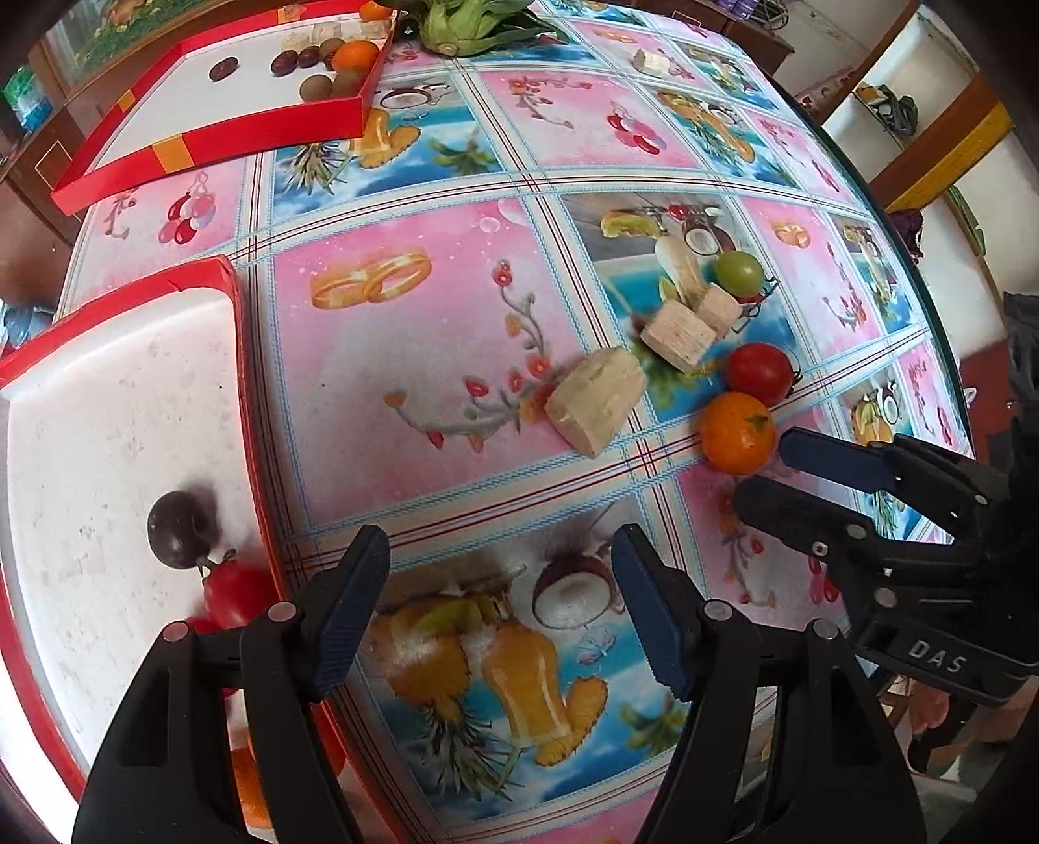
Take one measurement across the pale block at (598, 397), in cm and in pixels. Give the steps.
Physical size ≈ 2.6 cm
Endpoints: (569, 372), (625, 420)
Size in pixels = √((625 - 569)² + (420 - 372)²) = 74 px
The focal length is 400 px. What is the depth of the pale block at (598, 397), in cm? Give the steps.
Distance from the camera = focal length · physical size / size in pixels = 400 · 2.6 / 74 = 14.1 cm
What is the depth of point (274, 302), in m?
0.151
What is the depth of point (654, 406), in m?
0.163
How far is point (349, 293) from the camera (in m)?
0.156
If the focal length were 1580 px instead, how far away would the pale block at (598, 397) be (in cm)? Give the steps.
Distance from the camera = focal length · physical size / size in pixels = 1580 · 2.6 / 74 = 55.5 cm
